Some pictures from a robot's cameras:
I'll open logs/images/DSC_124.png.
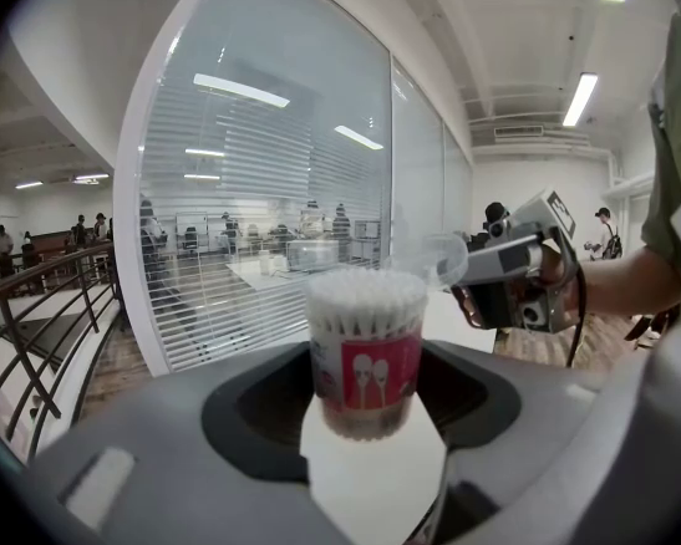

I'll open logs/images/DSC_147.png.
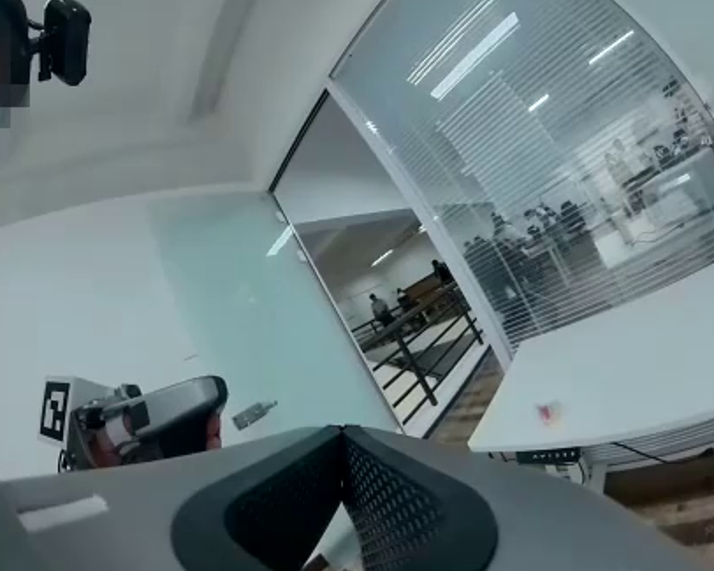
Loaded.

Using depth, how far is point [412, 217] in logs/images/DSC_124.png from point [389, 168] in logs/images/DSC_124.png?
40.9 centimeters
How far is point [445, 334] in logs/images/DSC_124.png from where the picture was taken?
63.7 centimeters
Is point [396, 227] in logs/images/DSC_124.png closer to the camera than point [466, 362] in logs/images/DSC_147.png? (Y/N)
Y
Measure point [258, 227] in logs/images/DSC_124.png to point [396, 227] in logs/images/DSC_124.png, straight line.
78.3 centimeters
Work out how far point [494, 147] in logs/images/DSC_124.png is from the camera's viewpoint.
228.7 centimeters
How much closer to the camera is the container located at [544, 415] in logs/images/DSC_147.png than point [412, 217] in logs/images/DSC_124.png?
73.1 centimeters
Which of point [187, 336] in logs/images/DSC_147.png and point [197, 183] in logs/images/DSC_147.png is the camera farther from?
point [197, 183] in logs/images/DSC_147.png
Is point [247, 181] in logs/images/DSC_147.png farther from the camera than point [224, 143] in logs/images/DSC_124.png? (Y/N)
Y
